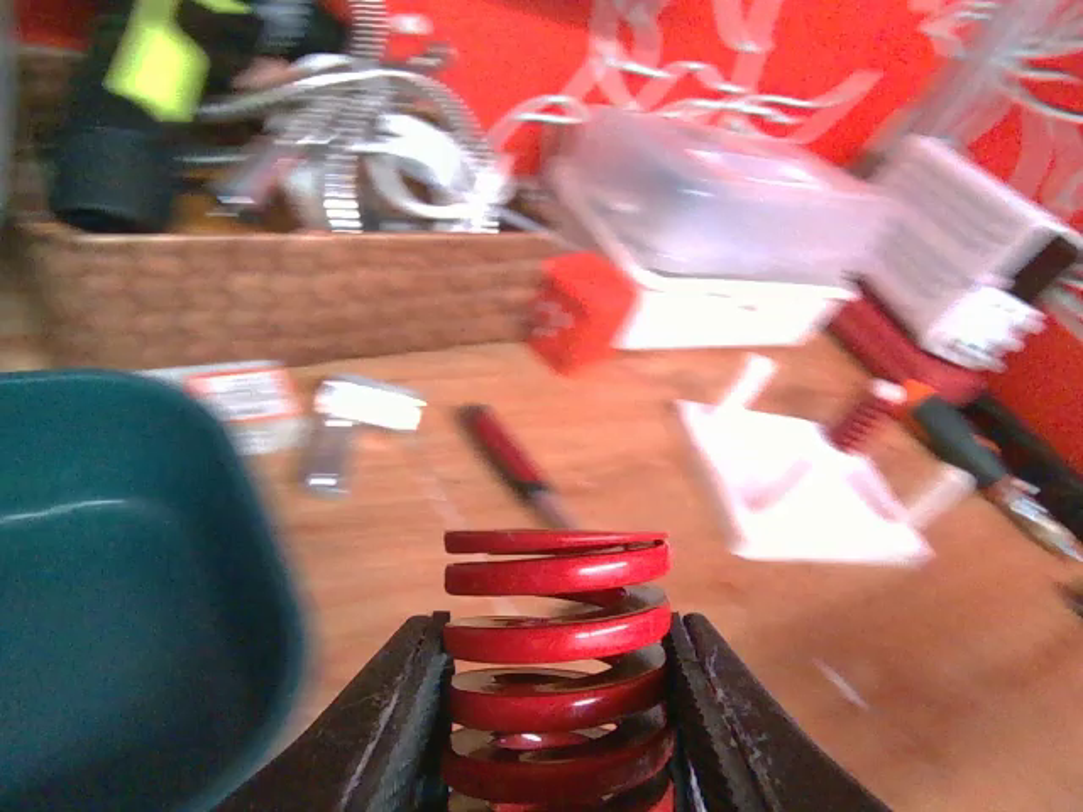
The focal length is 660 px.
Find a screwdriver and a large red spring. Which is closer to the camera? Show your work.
Screwdriver: pixel (938, 423), depth ≈ 57.3 cm
Large red spring: pixel (566, 740), depth ≈ 7.5 cm
Compare the depths: 7.5 < 57.3
Closer: large red spring
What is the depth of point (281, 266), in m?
0.306
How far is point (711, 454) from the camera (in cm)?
43.4
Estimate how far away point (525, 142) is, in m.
0.556
